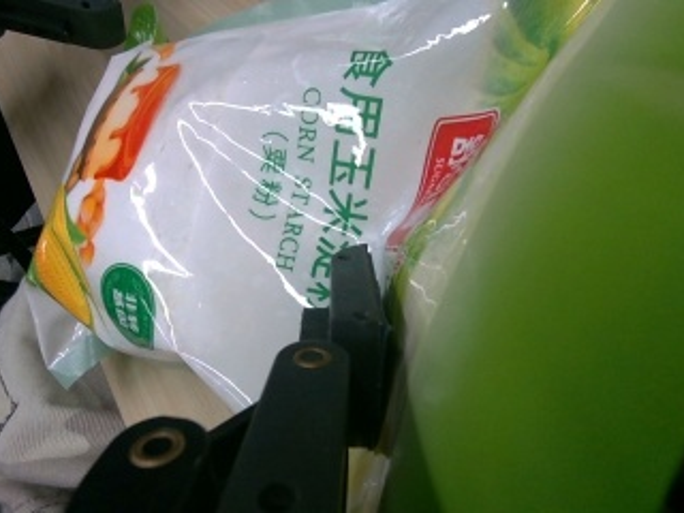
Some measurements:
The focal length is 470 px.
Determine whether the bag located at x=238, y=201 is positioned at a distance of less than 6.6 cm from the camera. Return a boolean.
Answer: False
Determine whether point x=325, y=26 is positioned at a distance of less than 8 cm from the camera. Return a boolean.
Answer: False
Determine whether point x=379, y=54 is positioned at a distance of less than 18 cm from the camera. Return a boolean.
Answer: True
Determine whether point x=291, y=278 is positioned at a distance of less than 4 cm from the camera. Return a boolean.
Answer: False
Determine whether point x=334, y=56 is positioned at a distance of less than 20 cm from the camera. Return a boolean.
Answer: True
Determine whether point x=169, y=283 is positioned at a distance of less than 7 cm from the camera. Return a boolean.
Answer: False
